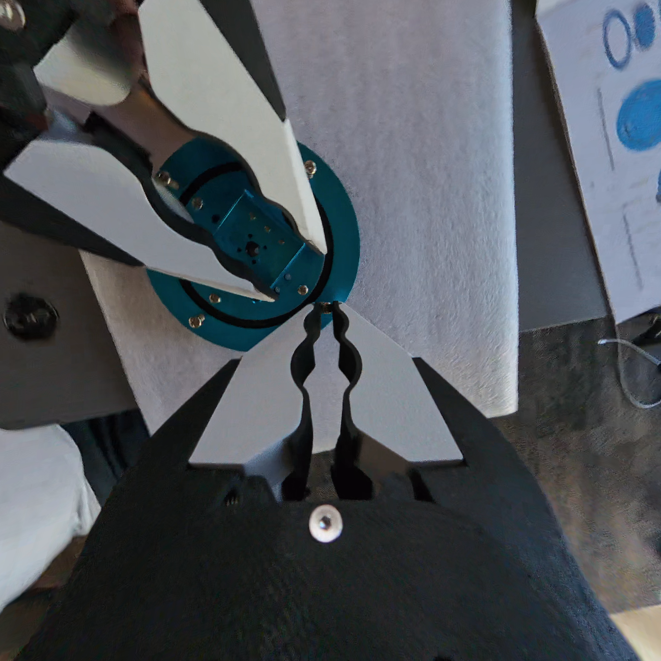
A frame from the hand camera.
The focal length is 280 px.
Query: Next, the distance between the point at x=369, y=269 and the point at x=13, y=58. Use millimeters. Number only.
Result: 160
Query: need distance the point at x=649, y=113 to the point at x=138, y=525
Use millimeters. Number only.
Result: 323
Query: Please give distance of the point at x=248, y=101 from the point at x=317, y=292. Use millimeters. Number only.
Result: 94
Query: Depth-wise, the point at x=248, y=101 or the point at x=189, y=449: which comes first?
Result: point at x=189, y=449
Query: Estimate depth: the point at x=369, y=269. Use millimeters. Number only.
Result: 187
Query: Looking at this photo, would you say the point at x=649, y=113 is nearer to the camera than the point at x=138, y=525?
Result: no
